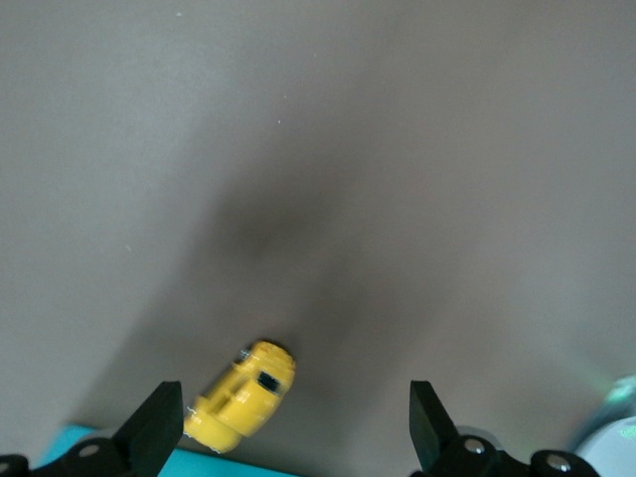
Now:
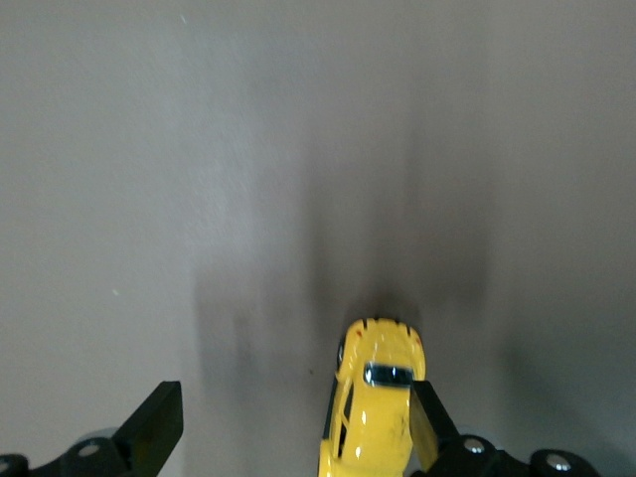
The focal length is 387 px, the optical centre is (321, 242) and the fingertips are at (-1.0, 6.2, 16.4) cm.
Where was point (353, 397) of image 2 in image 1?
[244, 385]
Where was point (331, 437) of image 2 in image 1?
[209, 398]
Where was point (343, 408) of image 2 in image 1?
[230, 387]
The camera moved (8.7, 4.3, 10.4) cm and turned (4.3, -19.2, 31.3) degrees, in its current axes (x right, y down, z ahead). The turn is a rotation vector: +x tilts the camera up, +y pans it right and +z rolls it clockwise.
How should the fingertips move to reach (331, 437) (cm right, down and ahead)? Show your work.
Match in image 1: (209, 398)
Lens distortion: small
Corrected for the turn = (209, 398) rotated by (-4.3, 19.2, -31.3) degrees = (442, 433)
Parallax in x = 442 - 331 = 111 px
Pixels from centre = 442 - 321 = 121 px
Depth = (focal length * move right - pixels from centre * move ahead) / parallax = (387 * 8.7 - 121 * 10.4) / 111 = (3366.9 - 1258.4) / 111 = 2108.5 / 111 = 19.0 cm
Right of the camera = (x - centre x) * depth / focal length = (331 - 321) * 19.0 / 387 = 0.5 cm
Down from the camera = (y - centre y) * depth / focal length = (437 - 242) * 19.0 / 387 = 9.6 cm
Offset = (right, down, depth) - fingertips = (0.5, 9.6, 19.0) - (-1.0, 6.2, 16.4) = (1.5, 3.4, 2.6) cm
Would the fingertips close on that exact spot? no
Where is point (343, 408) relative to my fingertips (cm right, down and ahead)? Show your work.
Match in image 1: (230, 387)
Lens distortion: small
Corrected for the turn = (230, 387) rotated by (-4.3, 19.2, -31.3) degrees = (455, 414)
Parallax in x = 455 - 343 = 112 px
Pixels from centre = 455 - 321 = 134 px
Depth = (focal length * move right - pixels from centre * move ahead) / parallax = (387 * 8.7 - 134 * 10.4) / 112 = (3366.9 - 1393.6) / 112 = 1973.3 / 112 = 17.6 cm
Right of the camera = (x - centre x) * depth / focal length = (343 - 321) * 17.6 / 387 = 1.0 cm
Down from the camera = (y - centre y) * depth / focal length = (408 - 242) * 17.6 / 387 = 7.5 cm
Offset = (right, down, depth) - fingertips = (1.0, 7.5, 17.6) - (-1.0, 6.2, 16.4) = (2.0, 1.3, 1.2) cm
Would the fingertips close on that exact spot? maybe
